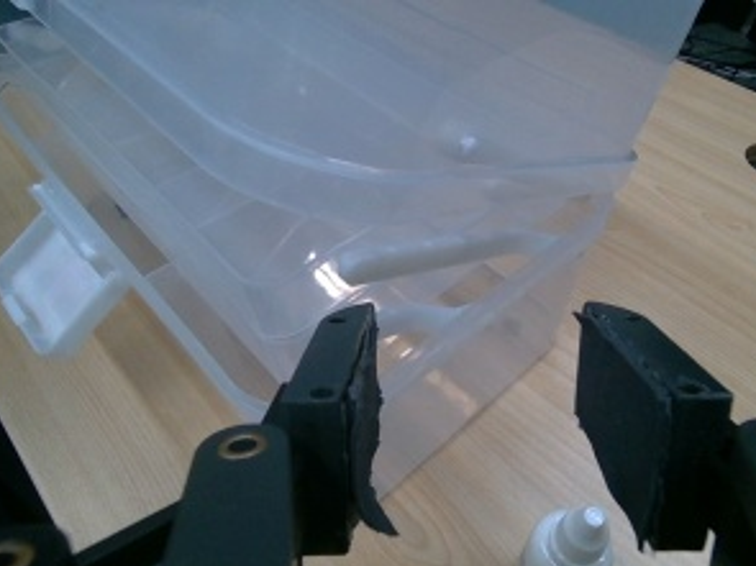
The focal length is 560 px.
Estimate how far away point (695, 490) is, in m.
0.074
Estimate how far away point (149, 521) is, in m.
0.064
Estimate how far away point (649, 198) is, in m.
0.402
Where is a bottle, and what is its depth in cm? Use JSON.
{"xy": [562, 562], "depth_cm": 19.0}
